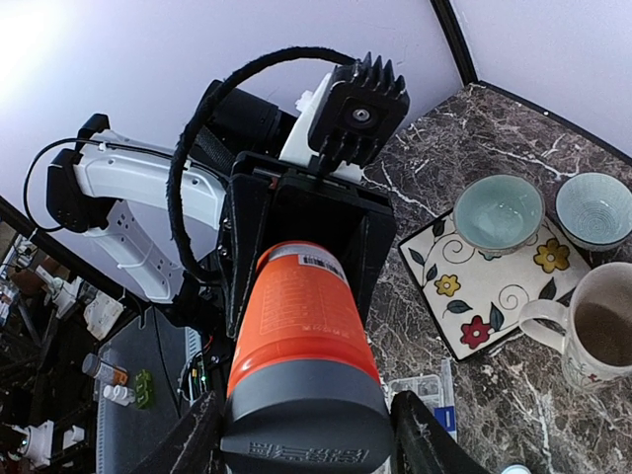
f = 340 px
Would at least one of these be false in the camera view: 'the mug at pixel column 589, row 369 is left of the gripper', 'the gripper is right of the mug at pixel column 589, row 369'?
A: yes B: no
Answer: A: yes
Were the mug at pixel column 589, row 369 dragged directly away from the gripper, would it drift left or right in this view?
A: left B: right
Answer: B: right
